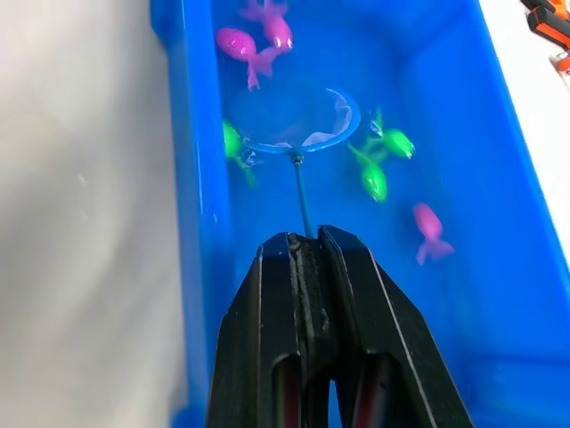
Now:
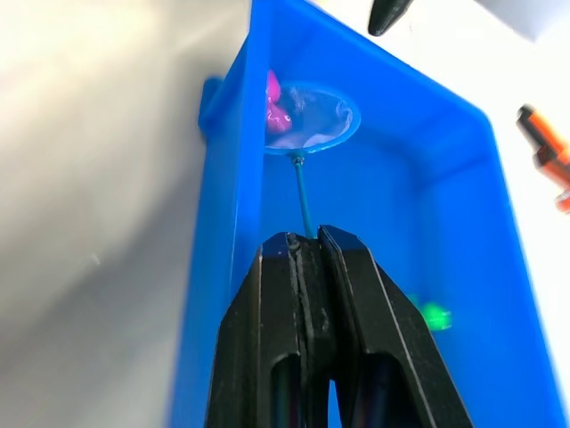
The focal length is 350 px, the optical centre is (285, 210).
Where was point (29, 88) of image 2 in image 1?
out of view
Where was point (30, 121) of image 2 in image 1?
out of view
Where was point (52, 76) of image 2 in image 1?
out of view
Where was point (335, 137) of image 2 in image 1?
moved
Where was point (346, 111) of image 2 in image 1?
moved
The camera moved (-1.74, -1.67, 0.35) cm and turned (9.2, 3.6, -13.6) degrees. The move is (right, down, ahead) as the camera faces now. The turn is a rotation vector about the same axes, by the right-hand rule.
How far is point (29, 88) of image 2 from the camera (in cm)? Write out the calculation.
In image 1: out of view, so can't triangulate
Depth: about 17.1 cm
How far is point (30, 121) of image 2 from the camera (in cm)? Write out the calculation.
In image 1: out of view, so can't triangulate
Depth: about 16.4 cm
